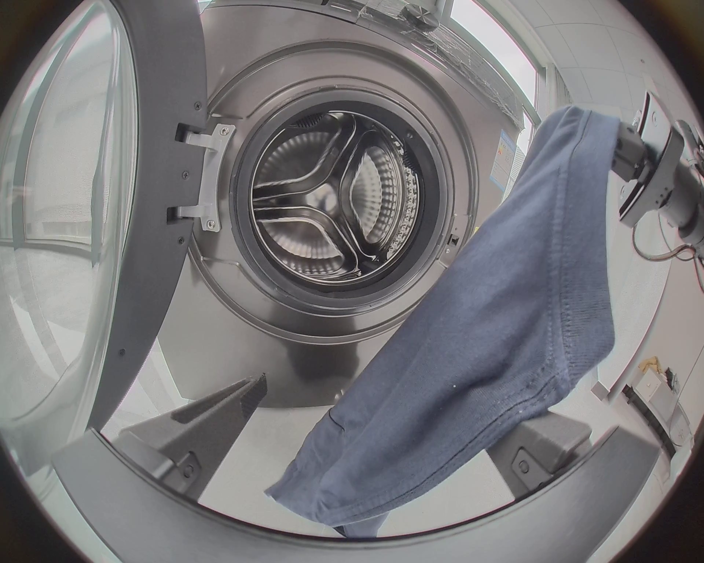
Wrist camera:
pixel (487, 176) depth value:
27.9 cm
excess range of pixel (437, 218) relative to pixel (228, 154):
11.9 cm
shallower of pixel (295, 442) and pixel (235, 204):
Pixel (235, 204)
